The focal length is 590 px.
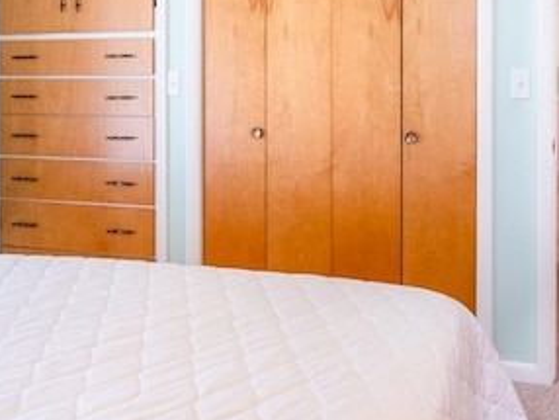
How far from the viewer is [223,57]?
2.66 metres

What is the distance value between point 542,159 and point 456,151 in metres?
0.34

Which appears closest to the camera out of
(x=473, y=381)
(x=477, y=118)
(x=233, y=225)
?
(x=473, y=381)

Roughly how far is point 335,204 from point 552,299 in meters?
0.96

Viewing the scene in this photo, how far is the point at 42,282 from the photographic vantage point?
1.66 m

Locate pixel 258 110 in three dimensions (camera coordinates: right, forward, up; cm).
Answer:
(-9, 265, 46)

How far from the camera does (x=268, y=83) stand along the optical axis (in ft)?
8.57

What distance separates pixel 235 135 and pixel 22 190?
3.80ft

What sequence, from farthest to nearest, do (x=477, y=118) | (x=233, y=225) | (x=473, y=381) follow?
(x=233, y=225) → (x=477, y=118) → (x=473, y=381)

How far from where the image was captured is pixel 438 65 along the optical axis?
7.71ft

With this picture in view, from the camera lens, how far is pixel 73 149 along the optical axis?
9.70ft

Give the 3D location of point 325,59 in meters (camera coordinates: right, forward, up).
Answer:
(0.20, 2.50, 0.66)

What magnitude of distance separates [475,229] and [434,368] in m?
1.37

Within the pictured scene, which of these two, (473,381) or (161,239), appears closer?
(473,381)

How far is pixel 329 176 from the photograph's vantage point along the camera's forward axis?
260 centimetres

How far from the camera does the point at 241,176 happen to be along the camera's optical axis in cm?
274

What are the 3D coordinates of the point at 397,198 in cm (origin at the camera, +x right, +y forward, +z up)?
(51, 251, 6)

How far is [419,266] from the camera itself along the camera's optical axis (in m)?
2.53

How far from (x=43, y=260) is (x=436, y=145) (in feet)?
4.98

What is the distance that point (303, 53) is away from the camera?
253cm

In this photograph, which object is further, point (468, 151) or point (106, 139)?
point (106, 139)

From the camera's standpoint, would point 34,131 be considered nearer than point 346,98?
No

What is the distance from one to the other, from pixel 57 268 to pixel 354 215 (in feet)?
4.13
